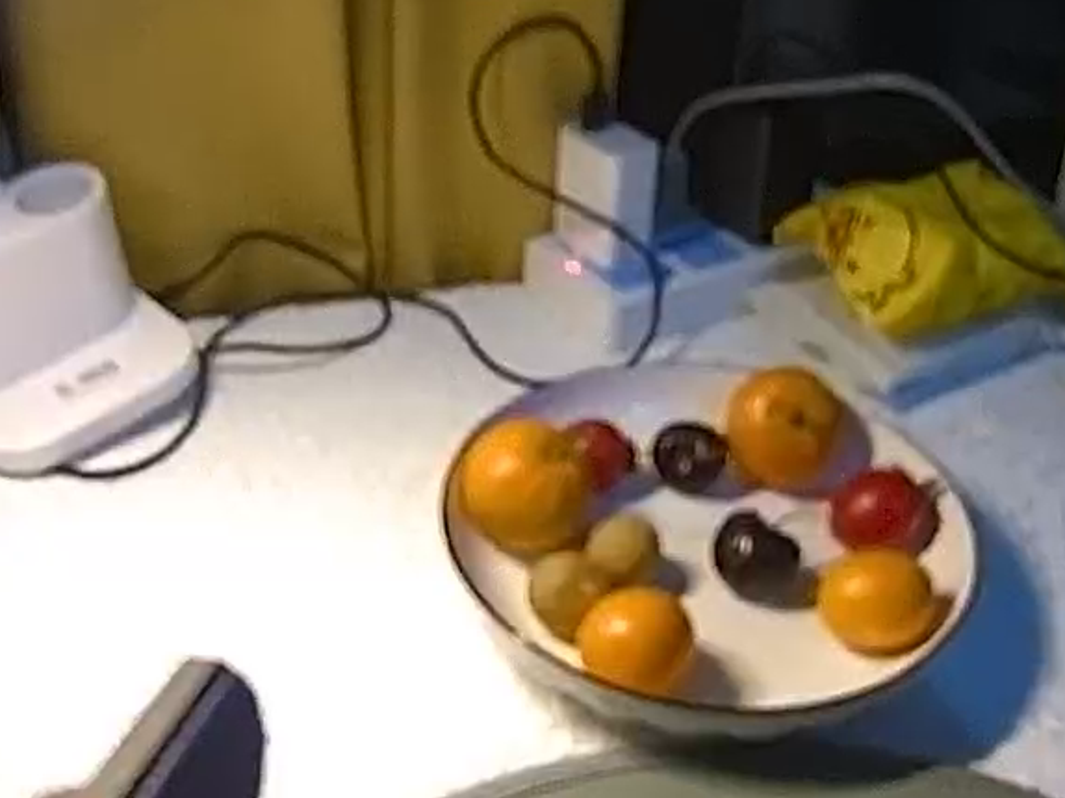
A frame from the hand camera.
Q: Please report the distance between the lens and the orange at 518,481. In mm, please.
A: 359 millimeters
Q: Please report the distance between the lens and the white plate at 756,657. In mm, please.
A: 350 millimeters
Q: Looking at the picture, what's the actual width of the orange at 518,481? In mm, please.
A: 46 millimeters
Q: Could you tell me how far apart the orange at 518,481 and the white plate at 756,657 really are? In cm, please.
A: 9.4 centimeters
